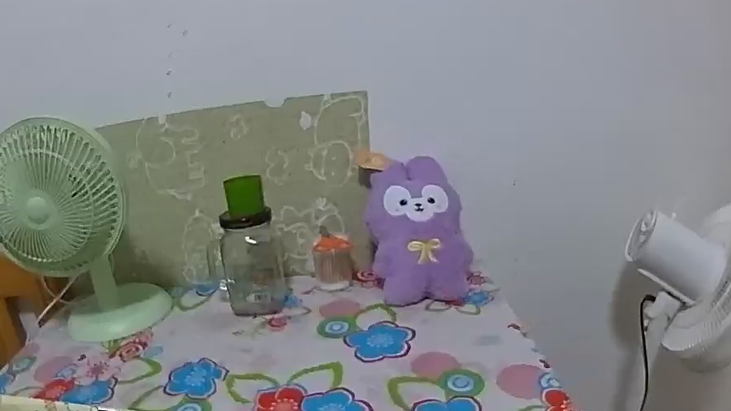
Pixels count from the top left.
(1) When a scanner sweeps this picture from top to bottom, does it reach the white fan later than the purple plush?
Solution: Yes
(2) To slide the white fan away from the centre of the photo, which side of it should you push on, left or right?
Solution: Left
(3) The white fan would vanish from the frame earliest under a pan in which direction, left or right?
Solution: Left
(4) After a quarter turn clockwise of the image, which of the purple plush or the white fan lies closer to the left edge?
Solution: The white fan
